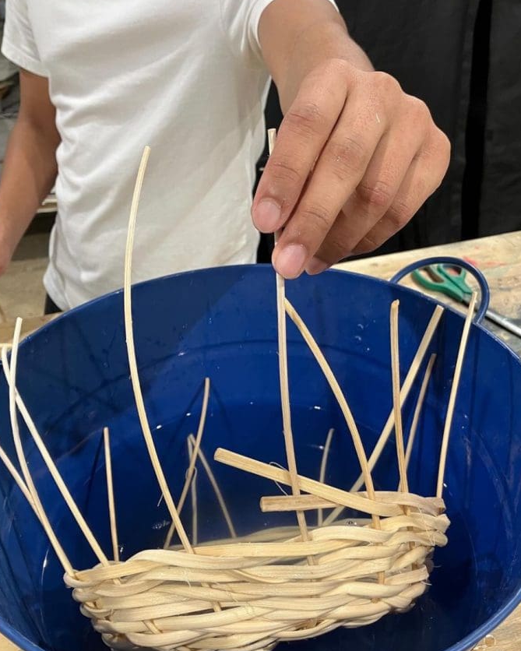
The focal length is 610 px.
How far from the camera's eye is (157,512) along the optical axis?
0.47 meters

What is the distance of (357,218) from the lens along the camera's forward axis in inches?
13.5

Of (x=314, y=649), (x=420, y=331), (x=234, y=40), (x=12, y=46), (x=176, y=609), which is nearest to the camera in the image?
(x=176, y=609)

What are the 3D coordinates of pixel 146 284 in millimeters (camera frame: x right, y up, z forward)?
(-89, 32, 480)

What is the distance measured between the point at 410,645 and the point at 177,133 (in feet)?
1.71

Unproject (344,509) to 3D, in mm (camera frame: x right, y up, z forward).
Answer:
(63, -137, 453)

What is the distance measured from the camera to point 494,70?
110 centimetres

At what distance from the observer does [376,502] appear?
13.2 inches

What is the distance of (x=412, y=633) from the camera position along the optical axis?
1.24 feet

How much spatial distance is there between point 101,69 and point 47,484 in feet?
1.42

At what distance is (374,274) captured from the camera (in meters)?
0.71

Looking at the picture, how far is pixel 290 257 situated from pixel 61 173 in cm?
54

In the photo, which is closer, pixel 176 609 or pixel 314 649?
pixel 176 609

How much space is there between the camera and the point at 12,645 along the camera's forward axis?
0.41 meters

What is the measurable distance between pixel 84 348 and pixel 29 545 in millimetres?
147

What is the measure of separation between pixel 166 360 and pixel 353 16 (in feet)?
2.63

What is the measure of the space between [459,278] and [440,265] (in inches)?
1.1

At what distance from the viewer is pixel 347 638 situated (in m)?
0.37

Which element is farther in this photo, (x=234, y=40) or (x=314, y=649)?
(x=234, y=40)

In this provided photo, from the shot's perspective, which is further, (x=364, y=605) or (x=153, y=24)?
(x=153, y=24)

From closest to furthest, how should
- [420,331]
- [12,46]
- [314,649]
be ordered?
1. [314,649]
2. [420,331]
3. [12,46]

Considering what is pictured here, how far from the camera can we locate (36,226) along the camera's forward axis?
77.3 inches

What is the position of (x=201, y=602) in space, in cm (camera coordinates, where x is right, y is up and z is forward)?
(-3, -14, 31)
